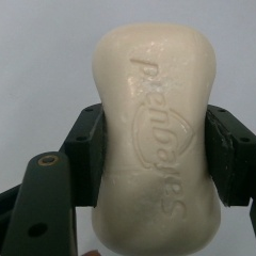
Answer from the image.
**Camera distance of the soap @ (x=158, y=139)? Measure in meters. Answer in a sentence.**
The distance between the lens and the soap @ (x=158, y=139) is 0.087m.

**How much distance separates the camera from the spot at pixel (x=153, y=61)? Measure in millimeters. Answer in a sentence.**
Seen from the camera, the spot at pixel (x=153, y=61) lies at a depth of 87mm.

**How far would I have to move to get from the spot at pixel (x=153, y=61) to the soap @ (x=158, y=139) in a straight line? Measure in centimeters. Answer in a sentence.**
In the real scene, the spot at pixel (x=153, y=61) and the soap @ (x=158, y=139) are separated by 2.9cm, point to point.

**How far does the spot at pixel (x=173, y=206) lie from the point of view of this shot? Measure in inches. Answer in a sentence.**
The depth of the spot at pixel (x=173, y=206) is 3.3in.

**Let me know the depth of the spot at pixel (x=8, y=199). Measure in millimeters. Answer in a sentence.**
Seen from the camera, the spot at pixel (x=8, y=199) lies at a depth of 72mm.

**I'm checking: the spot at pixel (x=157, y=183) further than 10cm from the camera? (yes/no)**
No

